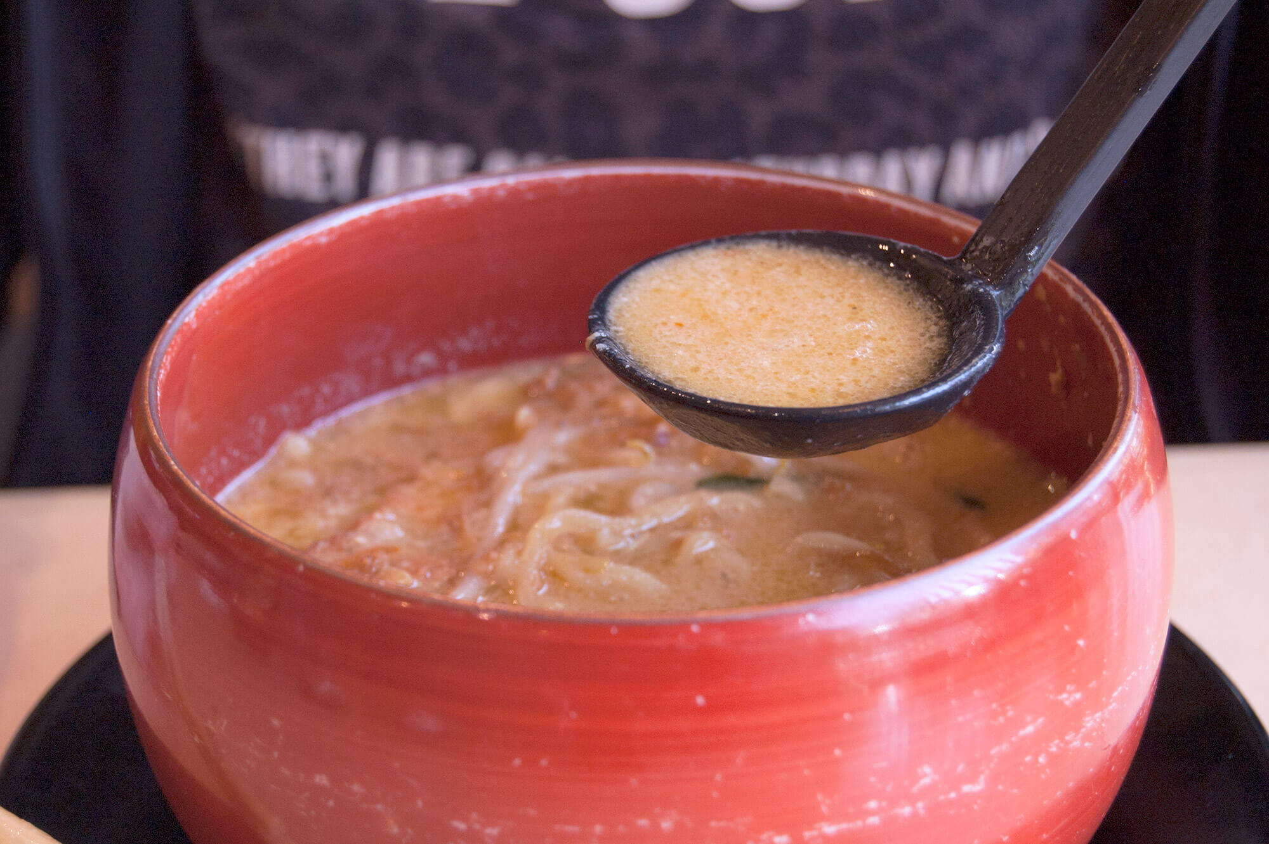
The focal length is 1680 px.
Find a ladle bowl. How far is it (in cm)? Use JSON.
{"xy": [837, 420], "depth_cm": 27.0}
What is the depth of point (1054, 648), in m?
0.225
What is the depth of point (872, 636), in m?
0.214
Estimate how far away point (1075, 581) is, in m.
0.226
